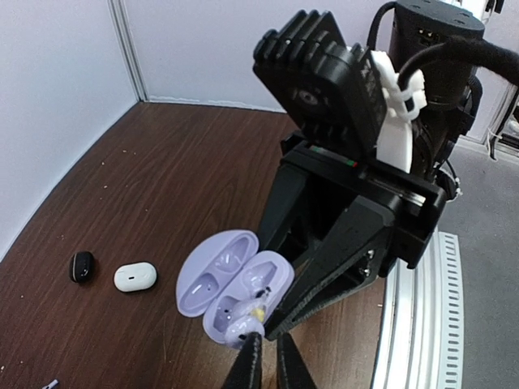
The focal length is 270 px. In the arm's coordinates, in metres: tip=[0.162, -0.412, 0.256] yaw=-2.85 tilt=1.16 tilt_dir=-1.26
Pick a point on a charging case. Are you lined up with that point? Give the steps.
Charging case: pixel (224, 273)
Going straight down, the gripper lands at: (277, 386)
Offset right in the picture: about -0.020 m
Offset up in the picture: about 0.031 m
Picture right, in the arm's axes = (cos(yaw), sin(yaw)) = (cos(-2.85), sin(-2.85)) = (-0.958, -0.287)
Picture up, in the arm's axes = (-sin(yaw), cos(yaw)) = (0.287, -0.958)
Move = offset right * picture right + offset up * picture up = -0.020 * (-0.958, -0.287) + 0.031 * (0.287, -0.958) = (0.028, -0.024) m
Goal = tip + move = (0.162, -0.412) + (0.028, -0.024) = (0.190, -0.436) m
Length of the move = sqrt(0.028^2 + (-0.024)^2) = 0.037 m
Lined up (within 0.02 m)? 0.037 >= 0.02, so no
